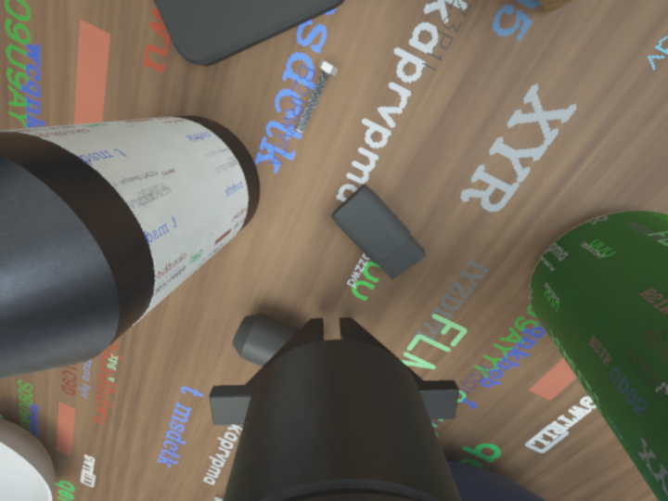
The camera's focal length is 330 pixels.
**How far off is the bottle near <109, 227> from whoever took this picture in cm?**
Around 7.2 cm.

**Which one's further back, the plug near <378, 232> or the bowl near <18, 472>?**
The bowl.

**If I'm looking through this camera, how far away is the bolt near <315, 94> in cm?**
Around 12.9 cm.

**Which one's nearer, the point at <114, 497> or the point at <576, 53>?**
The point at <576, 53>.

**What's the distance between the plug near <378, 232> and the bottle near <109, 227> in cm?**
Around 9.6 cm.

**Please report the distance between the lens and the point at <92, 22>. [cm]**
Around 13.5 cm.

